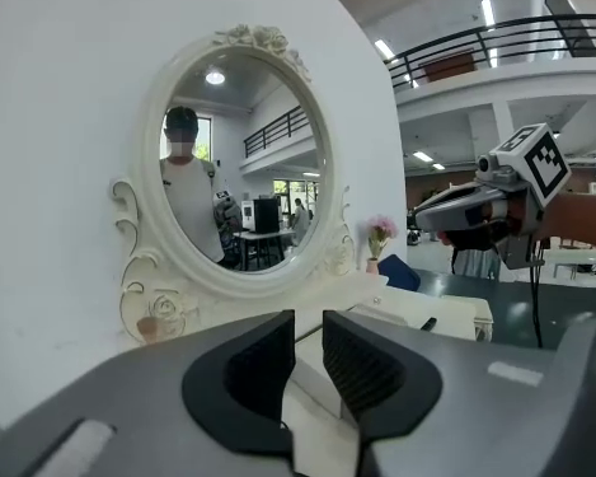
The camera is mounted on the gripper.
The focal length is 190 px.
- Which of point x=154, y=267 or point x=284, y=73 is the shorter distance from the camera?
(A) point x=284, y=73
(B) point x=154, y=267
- (B)
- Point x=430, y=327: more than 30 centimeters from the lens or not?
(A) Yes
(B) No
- (A)
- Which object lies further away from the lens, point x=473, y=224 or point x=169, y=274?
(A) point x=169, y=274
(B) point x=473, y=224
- (A)
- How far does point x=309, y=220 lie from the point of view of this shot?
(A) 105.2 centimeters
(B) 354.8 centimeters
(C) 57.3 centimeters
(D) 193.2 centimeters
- (C)
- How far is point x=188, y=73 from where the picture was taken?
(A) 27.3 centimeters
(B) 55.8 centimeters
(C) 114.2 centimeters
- (A)
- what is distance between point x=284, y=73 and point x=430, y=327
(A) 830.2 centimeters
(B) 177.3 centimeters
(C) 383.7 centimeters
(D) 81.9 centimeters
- (D)
